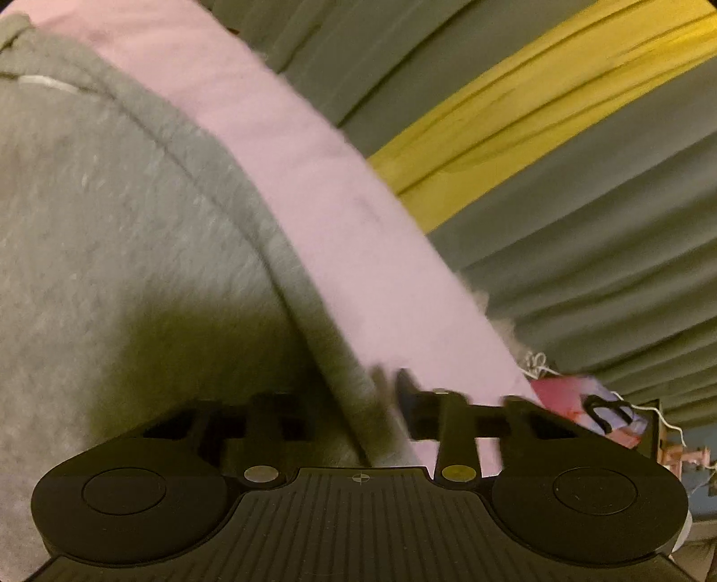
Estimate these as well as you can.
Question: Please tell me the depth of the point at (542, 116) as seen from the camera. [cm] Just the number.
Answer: 59.9

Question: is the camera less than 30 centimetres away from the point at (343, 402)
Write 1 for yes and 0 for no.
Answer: 1

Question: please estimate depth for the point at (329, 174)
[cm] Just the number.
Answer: 24.0

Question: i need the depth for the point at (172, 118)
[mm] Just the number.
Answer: 128

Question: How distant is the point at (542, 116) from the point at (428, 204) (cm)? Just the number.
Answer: 39.5

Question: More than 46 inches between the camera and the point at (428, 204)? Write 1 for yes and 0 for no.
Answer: 0

